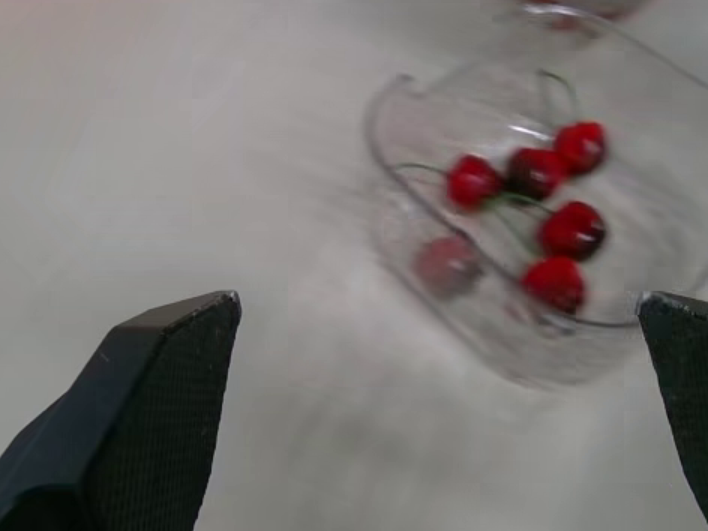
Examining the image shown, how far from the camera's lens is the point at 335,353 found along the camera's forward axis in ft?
0.880

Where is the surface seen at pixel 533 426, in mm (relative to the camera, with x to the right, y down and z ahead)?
(77, 69, 248)

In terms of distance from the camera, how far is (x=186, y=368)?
0.261ft

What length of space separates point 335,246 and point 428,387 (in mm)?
85

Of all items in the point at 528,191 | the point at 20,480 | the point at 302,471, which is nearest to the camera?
the point at 20,480

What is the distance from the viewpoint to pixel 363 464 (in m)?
0.240

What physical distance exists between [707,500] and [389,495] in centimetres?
16.9

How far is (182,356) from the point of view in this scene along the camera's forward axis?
78 millimetres

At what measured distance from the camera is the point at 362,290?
284 millimetres

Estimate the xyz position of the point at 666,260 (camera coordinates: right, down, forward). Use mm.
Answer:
(160, -3, 292)

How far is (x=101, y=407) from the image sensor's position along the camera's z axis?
0.209 feet

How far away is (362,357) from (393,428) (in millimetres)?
35

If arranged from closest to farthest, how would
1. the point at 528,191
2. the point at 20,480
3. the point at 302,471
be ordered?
1. the point at 20,480
2. the point at 302,471
3. the point at 528,191

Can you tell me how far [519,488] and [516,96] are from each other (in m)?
0.226

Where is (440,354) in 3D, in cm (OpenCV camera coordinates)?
(4.0, 4.0, 26.7)

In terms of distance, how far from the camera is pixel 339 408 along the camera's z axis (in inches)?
9.99

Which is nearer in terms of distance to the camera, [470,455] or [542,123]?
[470,455]

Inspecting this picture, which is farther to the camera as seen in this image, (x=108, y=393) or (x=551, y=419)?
(x=551, y=419)

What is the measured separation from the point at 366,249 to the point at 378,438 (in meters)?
0.094

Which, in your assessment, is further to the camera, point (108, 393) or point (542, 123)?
point (542, 123)

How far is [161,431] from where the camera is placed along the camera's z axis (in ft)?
0.234

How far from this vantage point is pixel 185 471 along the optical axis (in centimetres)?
7.8
